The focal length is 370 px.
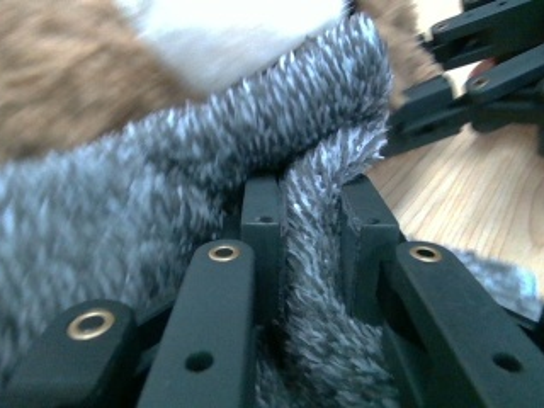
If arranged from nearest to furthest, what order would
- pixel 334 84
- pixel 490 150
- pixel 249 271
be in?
pixel 249 271 → pixel 334 84 → pixel 490 150

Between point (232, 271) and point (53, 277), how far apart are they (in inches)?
1.70

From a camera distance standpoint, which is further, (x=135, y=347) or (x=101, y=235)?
(x=101, y=235)

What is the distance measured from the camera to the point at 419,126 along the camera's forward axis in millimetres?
137

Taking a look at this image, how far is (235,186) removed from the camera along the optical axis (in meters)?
0.098

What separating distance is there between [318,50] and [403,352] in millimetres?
76

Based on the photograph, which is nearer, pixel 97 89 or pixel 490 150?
pixel 97 89

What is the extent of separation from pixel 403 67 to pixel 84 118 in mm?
110

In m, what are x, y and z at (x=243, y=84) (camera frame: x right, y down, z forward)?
(-0.007, -0.029, 0.088)

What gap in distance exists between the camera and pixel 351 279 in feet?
0.270

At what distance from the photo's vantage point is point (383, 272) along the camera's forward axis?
0.078 m

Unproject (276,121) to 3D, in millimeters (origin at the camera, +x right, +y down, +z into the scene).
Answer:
(1, -20, 91)

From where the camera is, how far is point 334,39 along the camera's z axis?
9.8cm

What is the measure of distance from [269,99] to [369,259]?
44mm

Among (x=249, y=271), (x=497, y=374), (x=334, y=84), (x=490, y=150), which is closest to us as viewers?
(x=497, y=374)

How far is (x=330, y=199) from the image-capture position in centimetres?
9.4

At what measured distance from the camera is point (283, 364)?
3.36 inches

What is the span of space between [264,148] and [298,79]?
21 mm

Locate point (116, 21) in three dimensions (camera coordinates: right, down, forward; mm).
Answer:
(-39, -46, 93)

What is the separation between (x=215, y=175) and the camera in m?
0.093

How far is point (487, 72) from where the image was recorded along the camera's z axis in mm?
125
